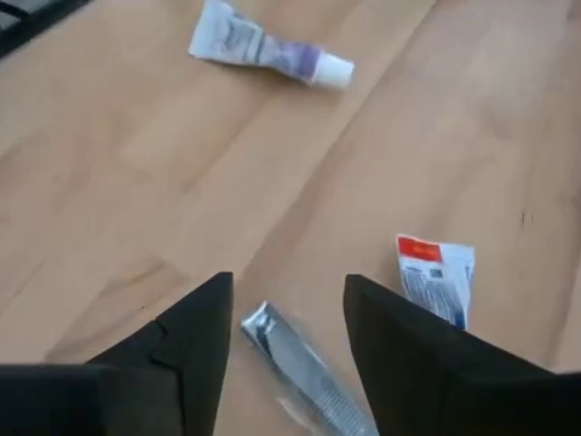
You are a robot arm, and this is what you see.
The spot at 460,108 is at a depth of 0.252 m.
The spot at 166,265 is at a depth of 0.172 m.
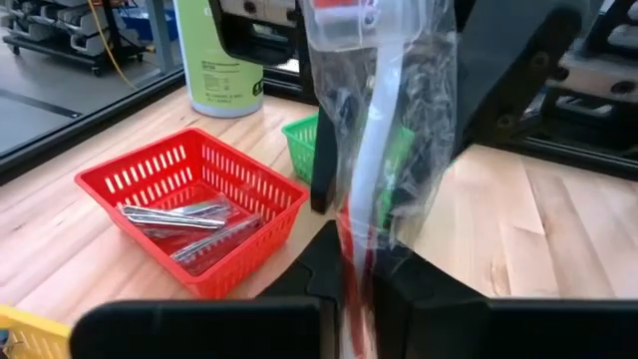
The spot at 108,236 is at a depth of 0.277 m.
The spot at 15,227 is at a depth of 0.275 m.
